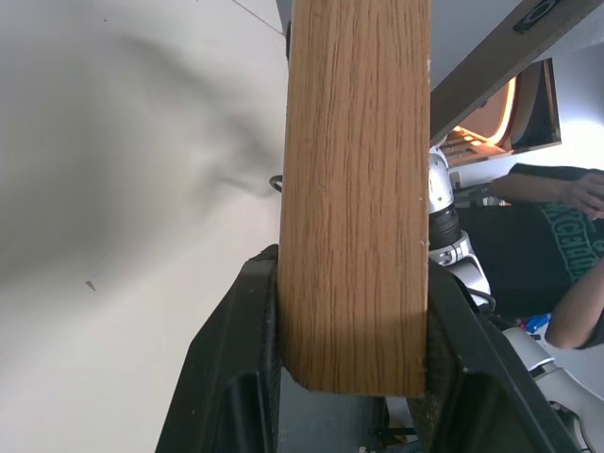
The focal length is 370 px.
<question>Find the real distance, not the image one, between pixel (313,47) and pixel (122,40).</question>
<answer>approximately 0.213 meters</answer>
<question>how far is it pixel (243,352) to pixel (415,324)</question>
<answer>approximately 0.032 meters</answer>
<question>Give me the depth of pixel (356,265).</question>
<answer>approximately 0.070 meters</answer>
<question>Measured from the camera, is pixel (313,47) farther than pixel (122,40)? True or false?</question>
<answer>false</answer>
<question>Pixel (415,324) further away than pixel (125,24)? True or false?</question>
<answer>false</answer>
